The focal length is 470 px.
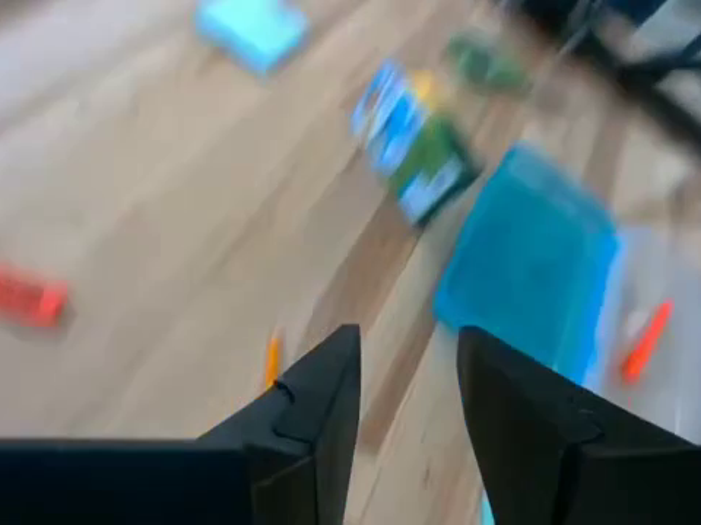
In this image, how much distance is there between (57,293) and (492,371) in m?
0.280

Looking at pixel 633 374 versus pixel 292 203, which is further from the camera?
pixel 633 374

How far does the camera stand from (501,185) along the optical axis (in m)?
0.476

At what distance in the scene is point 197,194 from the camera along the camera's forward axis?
34.4 cm

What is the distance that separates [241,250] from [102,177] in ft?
0.335

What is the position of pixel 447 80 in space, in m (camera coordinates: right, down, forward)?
(0.108, -0.202, 0.521)

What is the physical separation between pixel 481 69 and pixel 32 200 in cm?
47.6

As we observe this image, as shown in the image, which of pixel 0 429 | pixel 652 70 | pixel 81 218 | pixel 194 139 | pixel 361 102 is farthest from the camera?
pixel 652 70

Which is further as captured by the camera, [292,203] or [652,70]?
[652,70]

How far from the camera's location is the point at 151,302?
0.984 feet

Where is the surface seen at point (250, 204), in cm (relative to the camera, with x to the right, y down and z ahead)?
(-7.4, -4.3, 35.7)

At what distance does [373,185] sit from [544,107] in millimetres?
302

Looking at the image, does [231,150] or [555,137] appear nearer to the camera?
[231,150]

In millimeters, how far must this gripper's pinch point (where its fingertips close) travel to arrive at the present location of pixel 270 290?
236

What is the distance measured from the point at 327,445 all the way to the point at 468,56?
22.89 inches

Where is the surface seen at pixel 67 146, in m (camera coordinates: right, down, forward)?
(-0.188, -0.077, 0.323)

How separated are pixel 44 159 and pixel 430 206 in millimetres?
273

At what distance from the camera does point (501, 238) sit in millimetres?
441

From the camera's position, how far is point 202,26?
0.415 meters

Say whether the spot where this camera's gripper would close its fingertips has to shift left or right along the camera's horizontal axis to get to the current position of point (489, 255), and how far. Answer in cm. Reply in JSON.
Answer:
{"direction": "right", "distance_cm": 11.1}

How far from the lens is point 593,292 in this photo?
0.457m

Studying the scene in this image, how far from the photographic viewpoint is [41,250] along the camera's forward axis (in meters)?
0.290

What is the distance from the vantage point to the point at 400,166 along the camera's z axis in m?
0.398

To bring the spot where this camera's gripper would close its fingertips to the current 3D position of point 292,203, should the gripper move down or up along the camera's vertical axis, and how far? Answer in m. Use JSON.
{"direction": "up", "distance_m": 0.066}

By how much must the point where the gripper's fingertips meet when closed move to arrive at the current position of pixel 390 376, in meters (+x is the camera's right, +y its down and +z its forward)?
(0.013, 0.062, 0.230)

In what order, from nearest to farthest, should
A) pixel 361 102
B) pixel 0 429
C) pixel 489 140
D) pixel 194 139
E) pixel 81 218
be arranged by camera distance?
pixel 0 429, pixel 81 218, pixel 194 139, pixel 361 102, pixel 489 140

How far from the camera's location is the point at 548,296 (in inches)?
16.92
